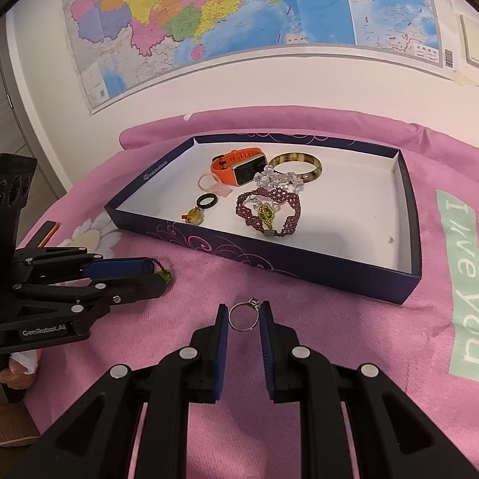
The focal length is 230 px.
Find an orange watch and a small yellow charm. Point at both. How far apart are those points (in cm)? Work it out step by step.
Orange watch: at (235, 168), depth ≈ 22.0 cm
Small yellow charm: at (195, 217), depth ≈ 20.4 cm
Offset across the image ≈ 6.5 cm
Depth offset = 22.0 - 20.4 = 1.6 cm
Distance = √(offset across the image² + depth offset²) = √(6.5² + 1.6²) = 6.7 cm
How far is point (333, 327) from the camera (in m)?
0.122
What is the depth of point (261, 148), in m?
0.272
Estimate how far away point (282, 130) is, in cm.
27.6
